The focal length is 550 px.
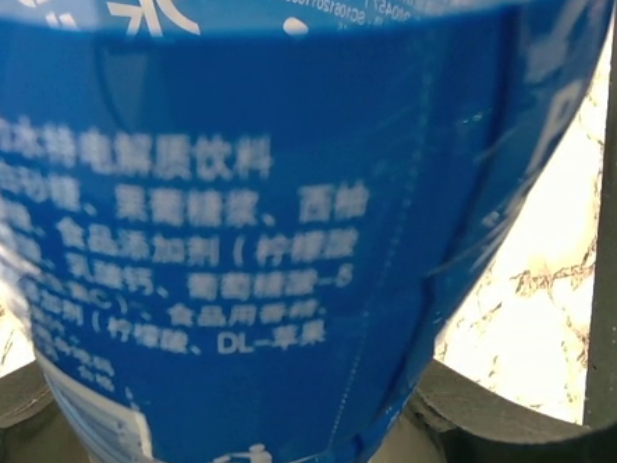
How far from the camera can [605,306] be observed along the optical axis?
1.013 ft

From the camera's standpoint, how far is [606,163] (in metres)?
0.36

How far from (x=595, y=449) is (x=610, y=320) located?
0.31m

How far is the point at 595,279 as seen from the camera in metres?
0.32

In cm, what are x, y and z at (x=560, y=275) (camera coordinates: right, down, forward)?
(13.8, 2.4, 31.0)

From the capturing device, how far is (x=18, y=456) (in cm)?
6.4

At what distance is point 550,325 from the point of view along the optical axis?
29.5 centimetres

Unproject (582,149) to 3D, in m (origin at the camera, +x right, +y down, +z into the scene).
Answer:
(0.170, -0.051, 0.353)

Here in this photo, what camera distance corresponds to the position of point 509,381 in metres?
0.28

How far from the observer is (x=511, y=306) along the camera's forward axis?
0.30 meters

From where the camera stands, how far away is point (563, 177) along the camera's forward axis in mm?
341

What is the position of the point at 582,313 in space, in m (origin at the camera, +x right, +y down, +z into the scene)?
(0.146, 0.044, 0.301)

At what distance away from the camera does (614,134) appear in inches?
14.49
